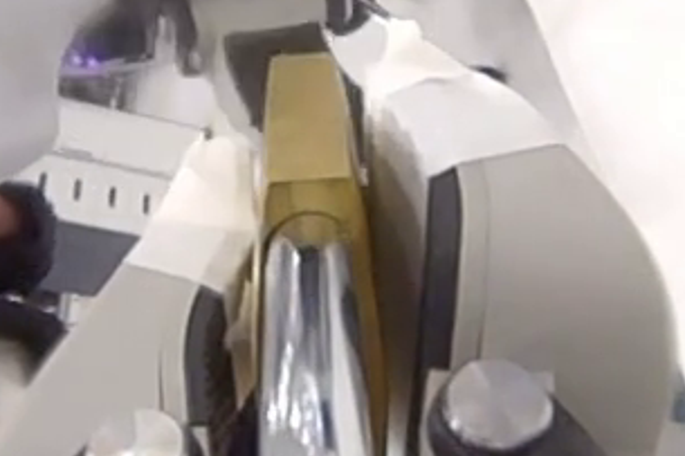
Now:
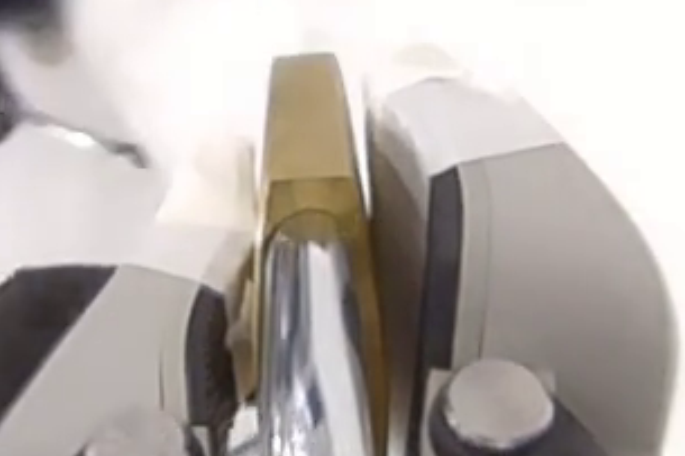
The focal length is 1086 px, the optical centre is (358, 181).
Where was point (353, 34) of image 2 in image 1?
out of view
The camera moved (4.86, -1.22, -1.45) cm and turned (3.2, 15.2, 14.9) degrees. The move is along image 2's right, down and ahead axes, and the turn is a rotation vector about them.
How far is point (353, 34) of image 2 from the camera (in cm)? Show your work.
Same point in image 1: out of view, so can't triangulate
Depth: about 35.1 cm
